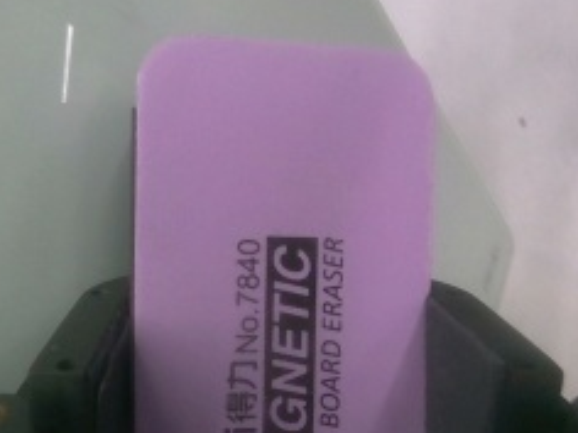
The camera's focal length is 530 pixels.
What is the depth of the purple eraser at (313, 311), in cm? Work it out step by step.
True size ≈ 4.4 cm
Edges: (132, 306), (421, 314)
Size in the image = √((421 - 132)² + (314 - 306)²) = 289 px
Distance from the camera = focal length × true size / size in the image = 530 × 4.4 / 289 = 8.1 cm
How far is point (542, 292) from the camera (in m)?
0.22
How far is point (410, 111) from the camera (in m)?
0.08
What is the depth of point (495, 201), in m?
0.25
